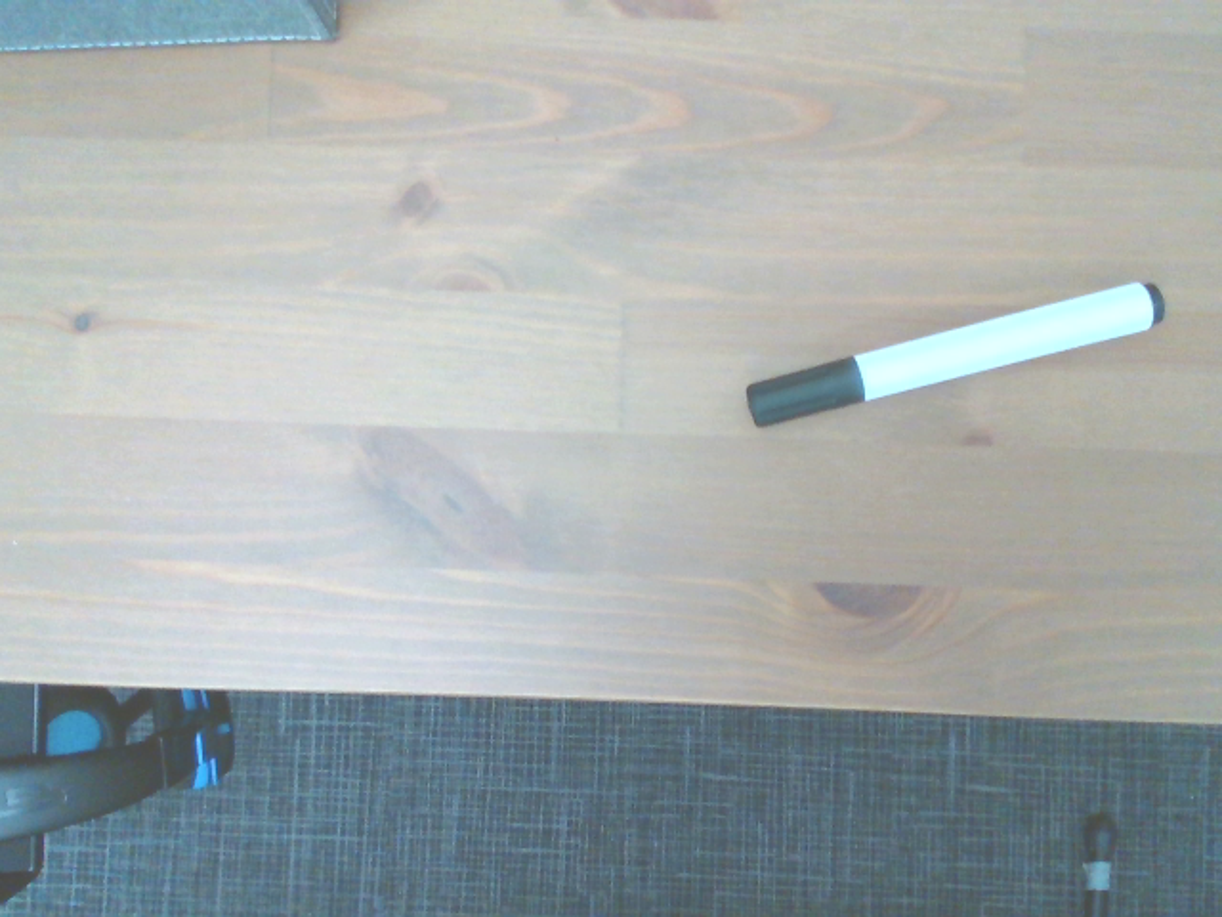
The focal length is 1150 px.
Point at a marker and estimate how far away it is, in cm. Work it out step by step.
Location: (1127, 310)
Endpoints: (749, 406), (1163, 300)
Size in the image = √((1163 - 749)² + (406 - 300)²) = 427 px
Real size ≈ 12.9 cm
Depth = focal length · real size / size in the image = 1150 · 12.9 / 427 = 34.7 cm
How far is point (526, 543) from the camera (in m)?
0.371
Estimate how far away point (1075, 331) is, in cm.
35.6
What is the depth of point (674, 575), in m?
0.370
